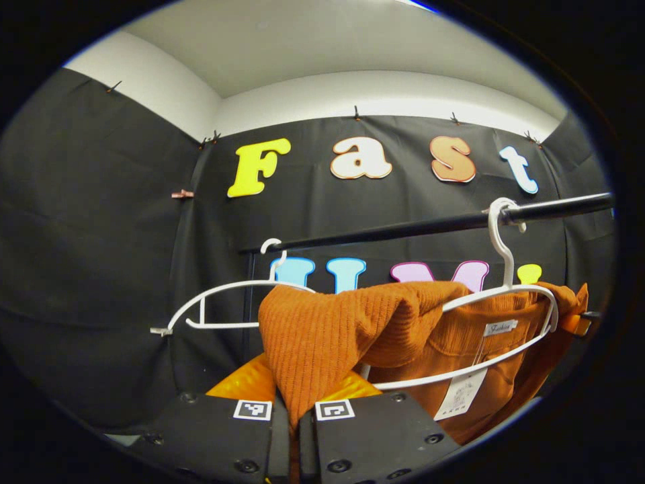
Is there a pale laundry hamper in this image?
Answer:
no
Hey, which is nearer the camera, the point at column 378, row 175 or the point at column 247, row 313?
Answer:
It looks like the point at column 247, row 313 is nearer.
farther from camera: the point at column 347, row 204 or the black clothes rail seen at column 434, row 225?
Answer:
The point at column 347, row 204, it's more distant.
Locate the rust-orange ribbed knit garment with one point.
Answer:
column 347, row 329
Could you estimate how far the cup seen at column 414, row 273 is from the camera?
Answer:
I don't see the cup anywhere in the frame.
